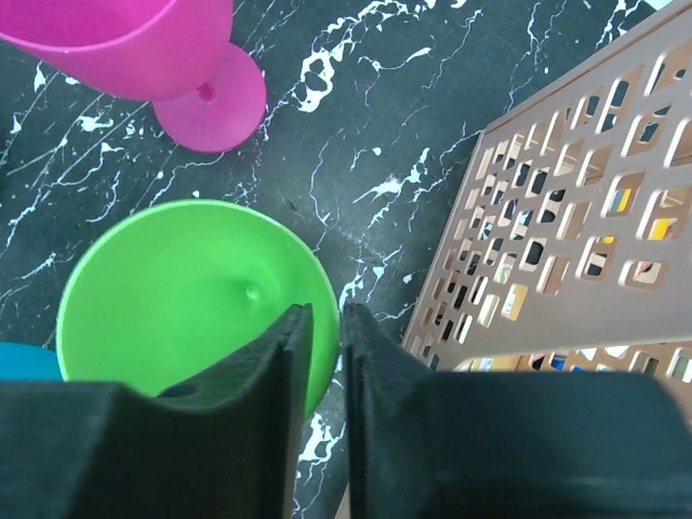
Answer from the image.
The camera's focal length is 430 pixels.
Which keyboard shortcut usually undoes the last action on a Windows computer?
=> Ctrl+Z
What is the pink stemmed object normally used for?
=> Holding a drink
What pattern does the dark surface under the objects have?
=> White marble-like veins
The peach slotted desk organizer located at <562, 216> or point <203, 89>: which one is farther away from the camera? Use a full sentence.
=> Between point <203, 89> and the peach slotted desk organizer located at <562, 216>, the one that lies farther from the camera is point <203, 89>.
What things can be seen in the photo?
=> Pink goblet, green cup or bowl, part of a blue object, slotted basket, gripper fingers, marbled surface
